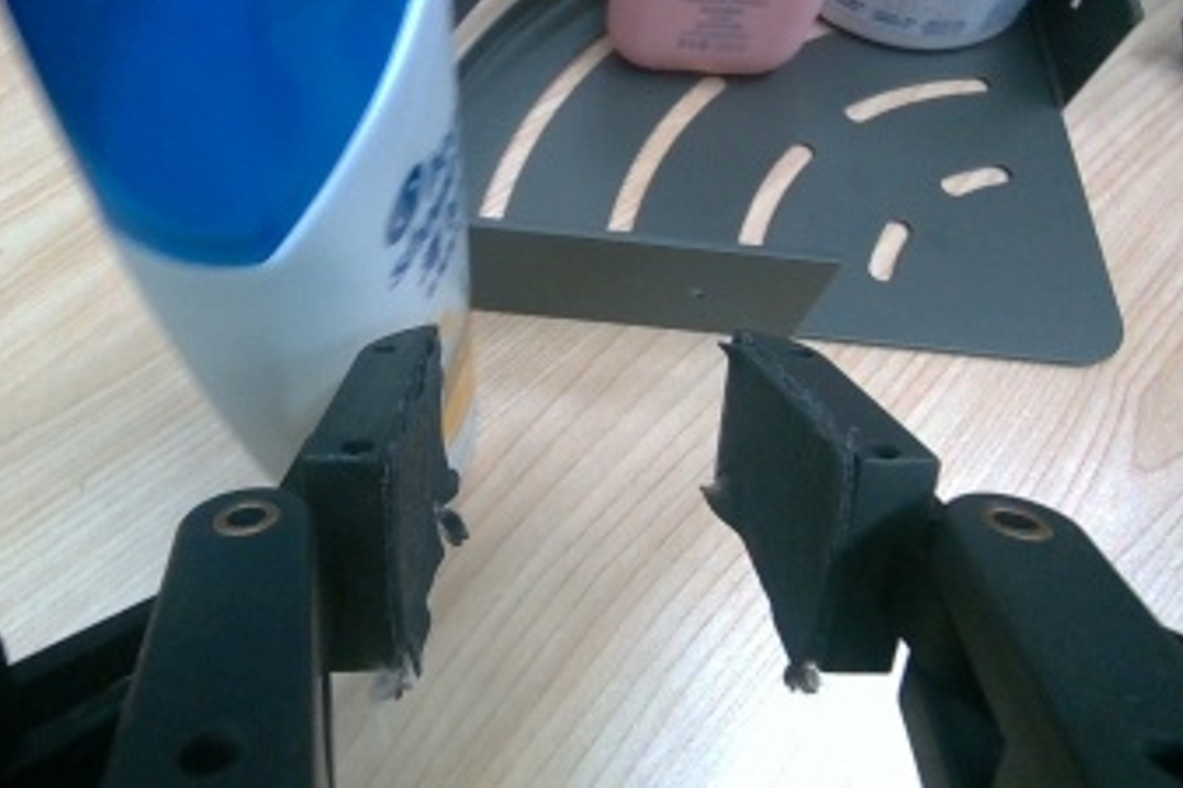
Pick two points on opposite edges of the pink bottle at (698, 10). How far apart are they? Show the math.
Physical span ≈ 6.5 cm
Endpoints: (610, 10), (817, 10)
Span in the image = 817 − 610 = 207 px
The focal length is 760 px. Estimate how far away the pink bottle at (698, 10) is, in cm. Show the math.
Depth = focal length × physical span / span in the image = 760 × 6.5 / 207 = 23.9 cm
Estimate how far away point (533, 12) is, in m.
0.274
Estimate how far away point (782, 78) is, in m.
0.268
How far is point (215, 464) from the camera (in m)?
0.204
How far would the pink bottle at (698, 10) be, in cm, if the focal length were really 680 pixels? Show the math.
Depth = focal length × physical span / span in the image = 680 × 6.5 / 207 = 21.4 cm
